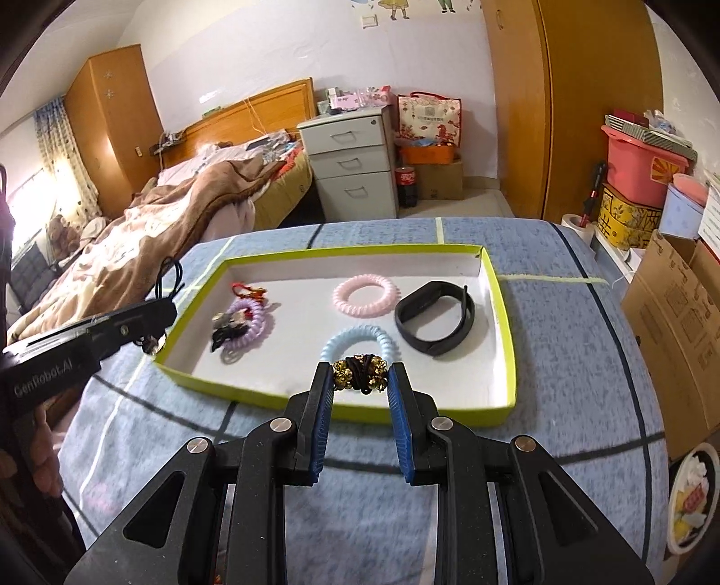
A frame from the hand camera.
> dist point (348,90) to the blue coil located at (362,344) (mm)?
1667 millimeters
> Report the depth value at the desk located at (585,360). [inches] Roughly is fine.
6 inches
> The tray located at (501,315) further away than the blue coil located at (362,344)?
no
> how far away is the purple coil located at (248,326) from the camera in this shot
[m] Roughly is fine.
0.24 meters
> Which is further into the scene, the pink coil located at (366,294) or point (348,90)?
point (348,90)
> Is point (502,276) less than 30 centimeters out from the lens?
yes
